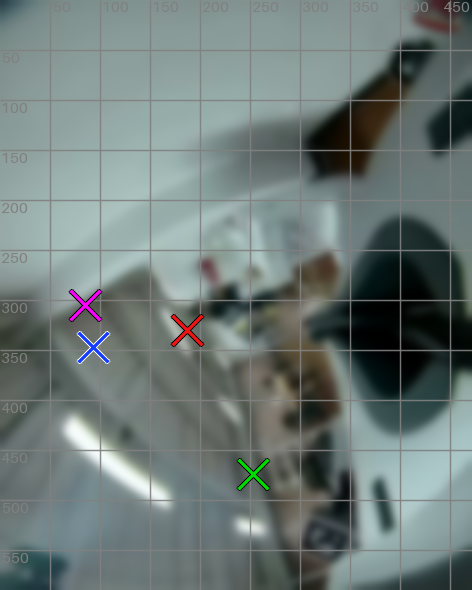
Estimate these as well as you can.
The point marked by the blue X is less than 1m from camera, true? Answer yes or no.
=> no
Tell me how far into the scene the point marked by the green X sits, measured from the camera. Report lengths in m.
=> 2.95
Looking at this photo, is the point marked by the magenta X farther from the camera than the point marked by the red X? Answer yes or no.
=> no
